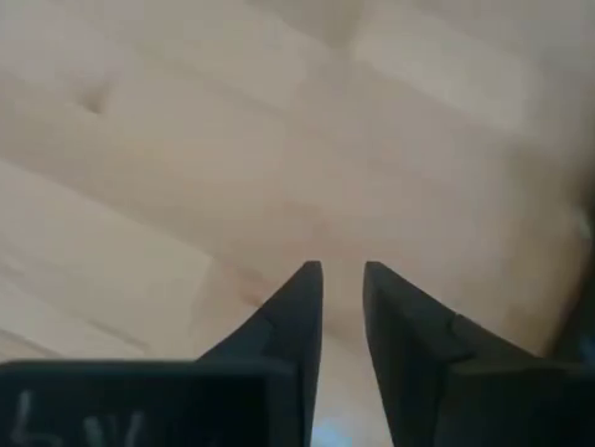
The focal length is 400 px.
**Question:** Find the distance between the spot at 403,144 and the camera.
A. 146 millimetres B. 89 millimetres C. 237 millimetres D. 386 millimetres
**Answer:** C

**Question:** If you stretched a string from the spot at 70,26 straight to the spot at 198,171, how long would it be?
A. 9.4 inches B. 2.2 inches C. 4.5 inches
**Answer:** C

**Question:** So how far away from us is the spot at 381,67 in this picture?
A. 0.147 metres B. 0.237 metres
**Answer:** B

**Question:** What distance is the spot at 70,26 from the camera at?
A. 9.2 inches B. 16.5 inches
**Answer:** A

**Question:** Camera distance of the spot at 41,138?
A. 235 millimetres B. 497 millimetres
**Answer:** A

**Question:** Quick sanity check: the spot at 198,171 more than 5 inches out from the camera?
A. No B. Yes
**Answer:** B

